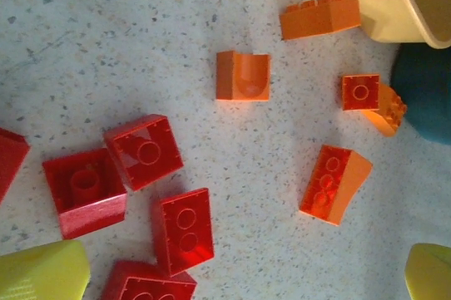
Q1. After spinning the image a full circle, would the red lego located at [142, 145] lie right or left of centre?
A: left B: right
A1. A: left

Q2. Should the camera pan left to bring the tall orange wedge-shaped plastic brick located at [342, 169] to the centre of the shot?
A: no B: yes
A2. A: no

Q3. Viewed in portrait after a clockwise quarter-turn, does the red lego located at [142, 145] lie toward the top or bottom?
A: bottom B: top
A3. B: top

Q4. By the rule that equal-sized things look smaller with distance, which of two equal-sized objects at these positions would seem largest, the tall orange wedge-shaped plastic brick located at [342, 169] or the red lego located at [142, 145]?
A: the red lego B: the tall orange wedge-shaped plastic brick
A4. A: the red lego

